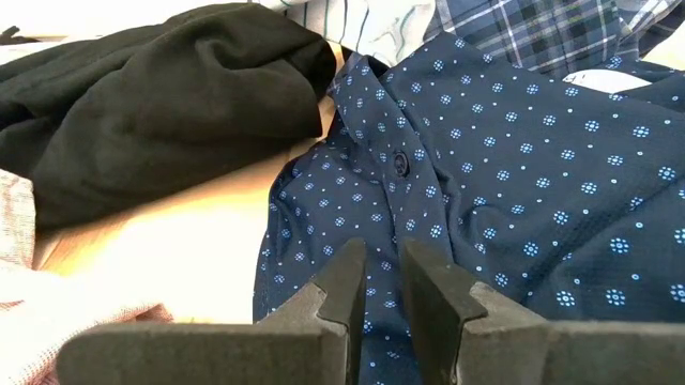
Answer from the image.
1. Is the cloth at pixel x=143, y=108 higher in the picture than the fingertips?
yes
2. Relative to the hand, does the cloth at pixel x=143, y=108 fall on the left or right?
left
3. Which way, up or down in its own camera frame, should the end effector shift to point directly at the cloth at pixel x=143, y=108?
up
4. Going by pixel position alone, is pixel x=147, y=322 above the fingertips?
no
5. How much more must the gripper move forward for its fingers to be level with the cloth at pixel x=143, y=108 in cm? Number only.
9.5
